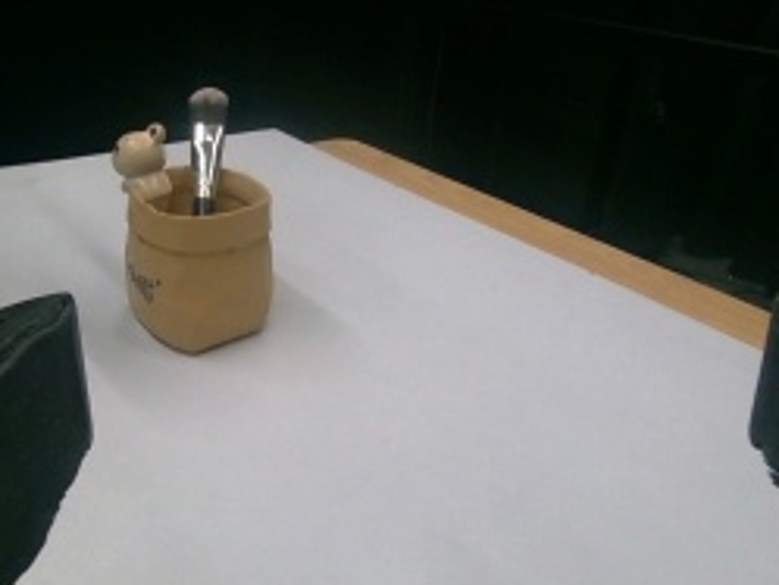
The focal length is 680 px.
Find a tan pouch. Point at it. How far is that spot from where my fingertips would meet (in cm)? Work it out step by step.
Where the fingertips would meet: pixel (409, 308), depth ≈ 11.2 cm
Tan pouch: pixel (198, 258), depth ≈ 32.8 cm
Ahead = object depth - fingertip depth = 32.8 - 11.2 = 21.6 cm
Right of the fingertips ≈ -8.4 cm
Down from the fingertips ≈ -1.2 cm
Total distance = sqrt(ahead^2 + right^2 + down^2) = sqrt(21.6^2 + (-8.4)^2 + (-1.2)^2) = 23.2 cm
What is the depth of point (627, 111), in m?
1.478
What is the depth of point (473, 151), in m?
1.632
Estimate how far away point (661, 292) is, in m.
0.493
